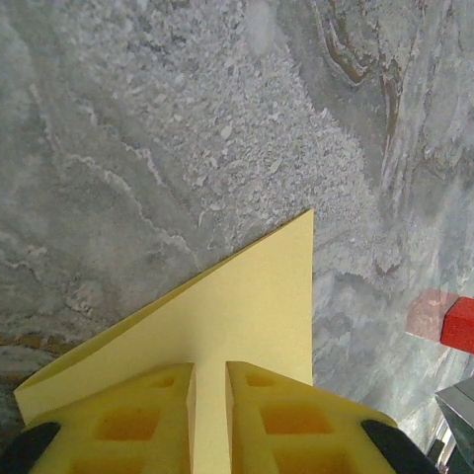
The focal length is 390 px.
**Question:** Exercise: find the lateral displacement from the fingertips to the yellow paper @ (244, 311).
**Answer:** Right 1.0 cm.

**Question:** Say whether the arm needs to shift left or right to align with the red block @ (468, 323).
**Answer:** Right.

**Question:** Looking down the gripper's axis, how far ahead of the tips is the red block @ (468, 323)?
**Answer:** 19.8 cm.

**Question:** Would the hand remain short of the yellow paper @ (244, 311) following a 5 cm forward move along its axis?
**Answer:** No.

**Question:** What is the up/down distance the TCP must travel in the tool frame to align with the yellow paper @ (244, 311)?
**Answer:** Up 0.6 cm.

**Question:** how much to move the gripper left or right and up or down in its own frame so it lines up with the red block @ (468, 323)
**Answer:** Right 22.4 cm / down 13.6 cm.

